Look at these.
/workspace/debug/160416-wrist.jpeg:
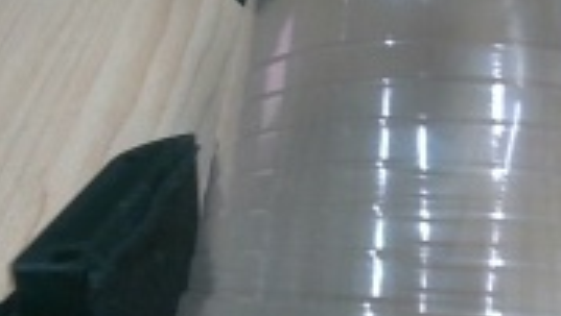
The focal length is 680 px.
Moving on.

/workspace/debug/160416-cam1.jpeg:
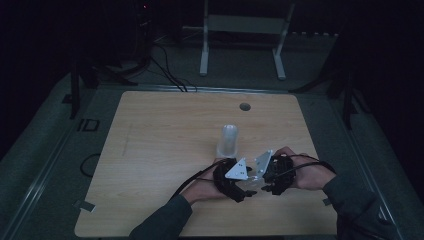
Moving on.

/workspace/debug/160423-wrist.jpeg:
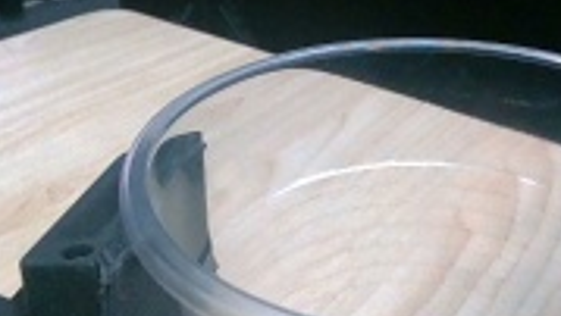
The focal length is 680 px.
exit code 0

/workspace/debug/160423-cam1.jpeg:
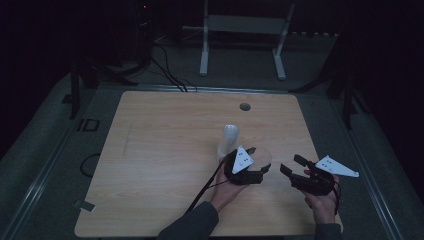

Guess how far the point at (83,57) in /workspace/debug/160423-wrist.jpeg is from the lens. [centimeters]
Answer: 46.3
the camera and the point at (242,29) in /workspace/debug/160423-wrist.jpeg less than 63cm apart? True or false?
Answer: False.
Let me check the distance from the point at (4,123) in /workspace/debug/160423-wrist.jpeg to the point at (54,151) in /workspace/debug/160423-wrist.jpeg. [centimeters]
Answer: 4.7
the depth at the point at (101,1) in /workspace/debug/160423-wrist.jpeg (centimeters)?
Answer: 237.9
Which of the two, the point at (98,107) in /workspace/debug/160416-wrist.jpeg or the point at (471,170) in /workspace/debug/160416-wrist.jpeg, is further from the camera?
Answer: point at (98,107) in /workspace/debug/160416-wrist.jpeg
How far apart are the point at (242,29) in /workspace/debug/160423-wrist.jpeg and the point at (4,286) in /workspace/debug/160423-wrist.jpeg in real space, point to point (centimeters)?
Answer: 117.3
